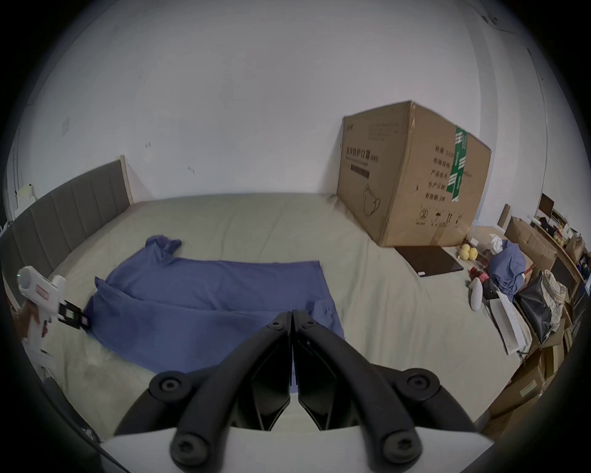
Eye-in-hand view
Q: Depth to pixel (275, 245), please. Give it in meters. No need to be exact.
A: 0.54 m or so.
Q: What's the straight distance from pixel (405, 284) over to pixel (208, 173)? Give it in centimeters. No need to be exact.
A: It comes to 112 cm.
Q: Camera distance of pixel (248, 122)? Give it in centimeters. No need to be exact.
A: Depth: 82 cm.
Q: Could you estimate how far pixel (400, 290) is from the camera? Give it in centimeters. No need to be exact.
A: About 39 cm.
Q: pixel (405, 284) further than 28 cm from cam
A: Yes.
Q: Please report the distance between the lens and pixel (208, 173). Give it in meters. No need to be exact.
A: 0.94 m.
